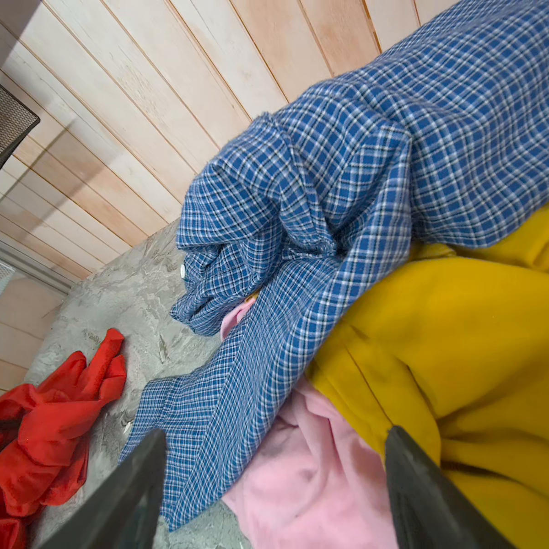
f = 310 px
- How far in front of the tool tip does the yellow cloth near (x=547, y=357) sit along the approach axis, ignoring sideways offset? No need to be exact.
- 3 cm
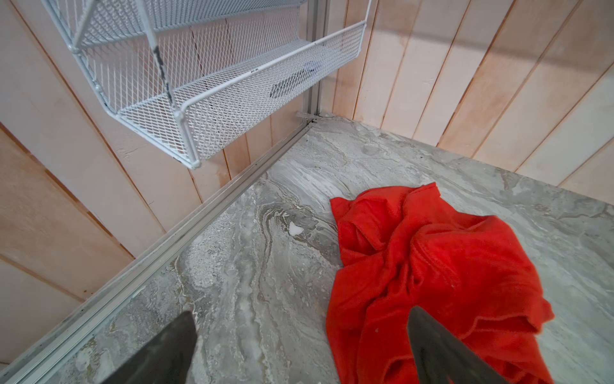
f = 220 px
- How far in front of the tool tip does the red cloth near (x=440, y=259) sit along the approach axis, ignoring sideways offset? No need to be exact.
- 7 cm
